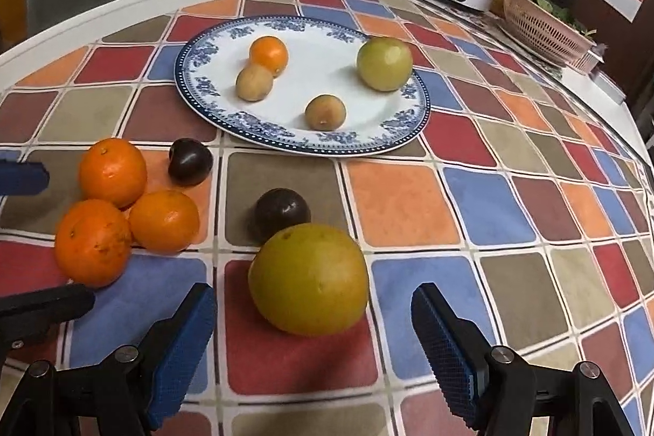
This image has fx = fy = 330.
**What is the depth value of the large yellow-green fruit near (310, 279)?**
Somewhere near 11.6 cm.

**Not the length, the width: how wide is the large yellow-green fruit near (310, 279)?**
The large yellow-green fruit near (310, 279): about 4.7 cm.

